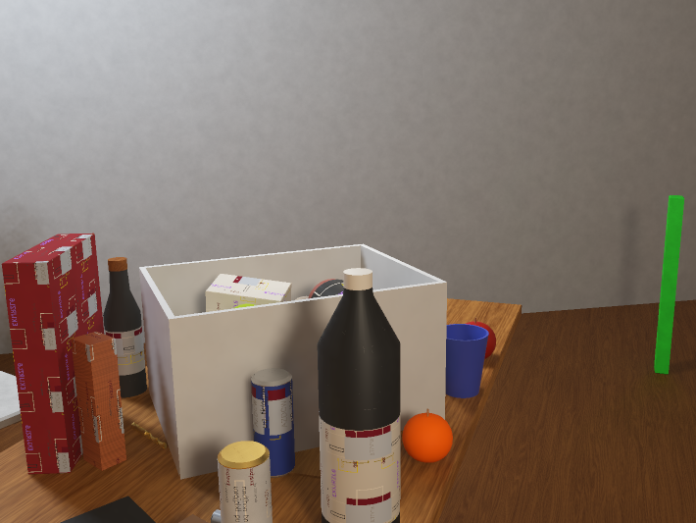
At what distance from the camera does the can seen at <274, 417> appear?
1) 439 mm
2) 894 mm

2

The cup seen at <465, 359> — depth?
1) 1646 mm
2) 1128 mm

2

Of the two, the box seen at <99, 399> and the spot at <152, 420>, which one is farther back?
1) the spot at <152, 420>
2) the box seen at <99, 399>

1

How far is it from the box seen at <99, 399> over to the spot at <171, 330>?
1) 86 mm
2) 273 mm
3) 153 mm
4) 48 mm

3

